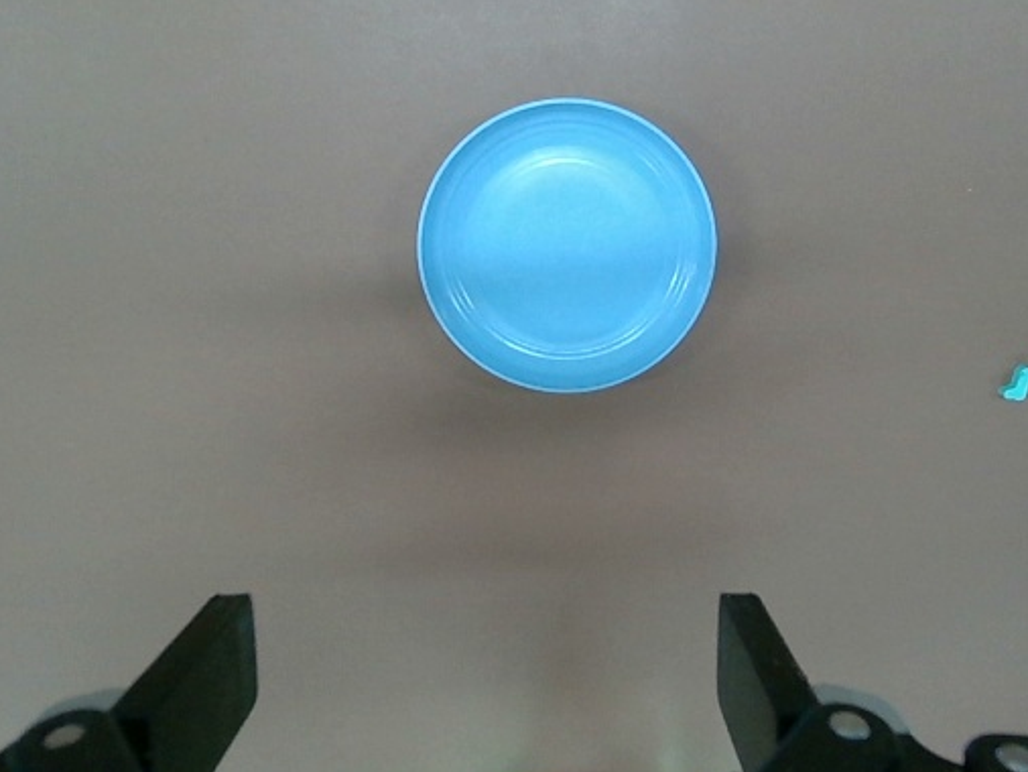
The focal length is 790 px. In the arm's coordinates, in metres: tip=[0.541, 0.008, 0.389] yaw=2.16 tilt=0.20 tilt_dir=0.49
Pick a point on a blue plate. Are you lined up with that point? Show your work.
Blue plate: at (565, 222)
Where the gripper would land: (533, 243)
Offset right in the image ≈ 0.022 m
Offset up in the image ≈ 0.014 m
Image right, in the arm's axes = (cos(yaw), sin(yaw)) = (cos(2.16), sin(2.16)) = (-0.556, 0.831)
Image up, in the arm's axes = (-sin(yaw), cos(yaw)) = (-0.831, -0.556)
Move = offset right * image right + offset up * image up = 0.022 * (-0.556, 0.831) + 0.014 * (-0.831, -0.556) = (-0.024, 0.010) m
New position = tip + move = (0.541, 0.008) + (-0.024, 0.010) = (0.517, 0.018) m
Distance to move = sqrt((-0.024)^2 + 0.010^2) = 0.026 m
Lined up (within 0.02 m)? 0.026 >= 0.02, so no
